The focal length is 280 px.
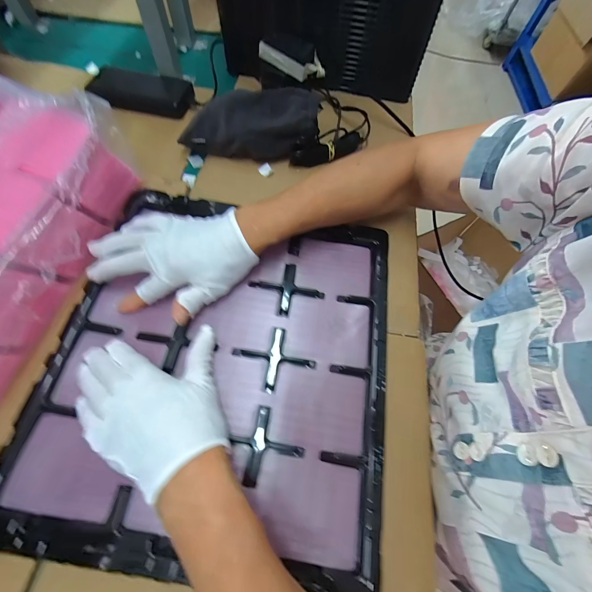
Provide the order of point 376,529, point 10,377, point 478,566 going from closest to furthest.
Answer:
point 478,566 < point 376,529 < point 10,377

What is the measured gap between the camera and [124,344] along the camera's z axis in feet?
0.956

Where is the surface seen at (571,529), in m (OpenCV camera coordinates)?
(0.146, 0.124, 0.149)

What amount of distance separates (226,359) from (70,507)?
0.172 metres

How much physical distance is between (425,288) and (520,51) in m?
1.981

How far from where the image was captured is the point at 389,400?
279 millimetres

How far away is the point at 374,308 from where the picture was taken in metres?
0.323

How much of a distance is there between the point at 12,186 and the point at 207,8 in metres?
0.695

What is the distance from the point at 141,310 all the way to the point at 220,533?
22.5cm

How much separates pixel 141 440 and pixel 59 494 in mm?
104

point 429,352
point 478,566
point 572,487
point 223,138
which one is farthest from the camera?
point 429,352

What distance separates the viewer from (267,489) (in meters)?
0.250

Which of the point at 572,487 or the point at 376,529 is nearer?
the point at 572,487

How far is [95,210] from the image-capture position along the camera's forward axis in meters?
0.328

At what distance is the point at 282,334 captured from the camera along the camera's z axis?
0.308 metres

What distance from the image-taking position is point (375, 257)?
359 mm

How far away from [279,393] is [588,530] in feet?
0.715

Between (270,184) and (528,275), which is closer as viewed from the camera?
(528,275)

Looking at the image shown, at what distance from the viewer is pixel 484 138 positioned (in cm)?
24.9

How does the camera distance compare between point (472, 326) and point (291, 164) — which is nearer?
point (472, 326)

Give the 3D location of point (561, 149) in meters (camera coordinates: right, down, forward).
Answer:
(0.189, -0.104, 0.201)

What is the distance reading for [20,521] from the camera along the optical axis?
226 millimetres

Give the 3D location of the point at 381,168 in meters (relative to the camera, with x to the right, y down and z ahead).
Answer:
(0.093, -0.138, 0.306)
